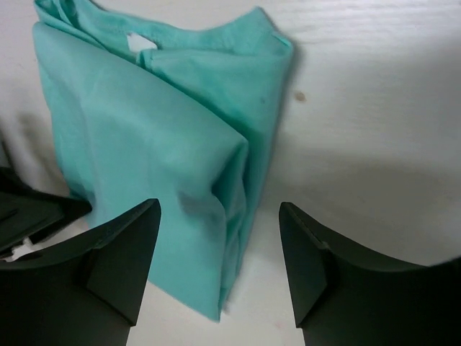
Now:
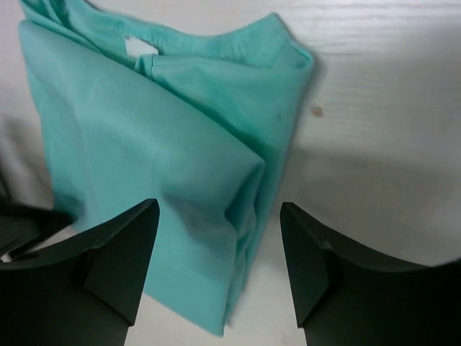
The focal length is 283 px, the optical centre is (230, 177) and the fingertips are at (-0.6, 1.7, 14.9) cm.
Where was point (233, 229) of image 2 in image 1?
[222, 207]
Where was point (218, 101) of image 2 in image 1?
[209, 89]
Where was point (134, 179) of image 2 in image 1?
[134, 164]
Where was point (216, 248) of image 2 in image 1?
[210, 229]
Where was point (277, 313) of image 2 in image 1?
[272, 298]
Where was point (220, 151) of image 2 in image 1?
[208, 133]
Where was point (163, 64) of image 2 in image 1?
[161, 57]
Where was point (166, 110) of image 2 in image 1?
[162, 99]
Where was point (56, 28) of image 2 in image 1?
[66, 28]
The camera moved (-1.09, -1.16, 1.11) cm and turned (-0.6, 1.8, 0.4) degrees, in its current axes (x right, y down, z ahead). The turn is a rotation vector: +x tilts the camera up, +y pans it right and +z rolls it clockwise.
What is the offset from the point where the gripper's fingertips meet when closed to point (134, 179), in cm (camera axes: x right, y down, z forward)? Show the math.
Match in image 1: (134, 164)
Lens distortion: small
Corrected for the turn = (134, 164) rotated by (0.6, -1.8, -0.4) degrees = (124, 162)
Shift in y = 162 − 179 = -17 px
Pixels from centre = 162 − 177 = -15 px
Depth = (focal length × move down − pixels from centre × move ahead) ÷ shift = (283 × (-1.16) − (-15) × 1.11) ÷ (-17) = (-328.28 − (-16.65)) ÷ (-17) = -311.63 ÷ (-17) = 18.3 cm
Right of the camera = (x − centre x) × depth ÷ focal length = (134 − 230) × 18.3 ÷ 283 = -6.2 cm
Down from the camera = (y − centre y) × depth ÷ focal length = (179 − 177) × 18.3 ÷ 283 = 0.1 cm
From the fingertips = (right, down, depth) − fingertips = (-6.2, 0.1, 18.3) − (-0.6, 1.7, 14.9) = (-5.6, -1.6, 3.4) cm
Between the fingers? no
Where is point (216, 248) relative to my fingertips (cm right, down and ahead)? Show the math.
Match in image 1: (210, 229)
Lens distortion: small
Corrected for the turn = (210, 229) rotated by (0.6, -1.8, -0.4) degrees = (201, 226)
Shift in y = 226 − 248 = -22 px
Pixels from centre = 226 − 177 = 49 px
Depth = (focal length × move down − pixels from centre × move ahead) ÷ shift = (283 × (-1.16) − 49 × 1.11) ÷ (-22) = (-328.28 − 54.39) ÷ (-22) = -382.67 ÷ (-22) = 17.4 cm
Right of the camera = (x − centre x) × depth ÷ focal length = (216 − 230) × 17.4 ÷ 283 = -0.9 cm
Down from the camera = (y − centre y) × depth ÷ focal length = (248 − 177) × 17.4 ÷ 283 = 4.4 cm
From the fingertips = (right, down, depth) − fingertips = (-0.9, 4.4, 17.4) − (-0.6, 1.7, 14.9) = (-0.3, 2.7, 2.5) cm
Between the fingers? no
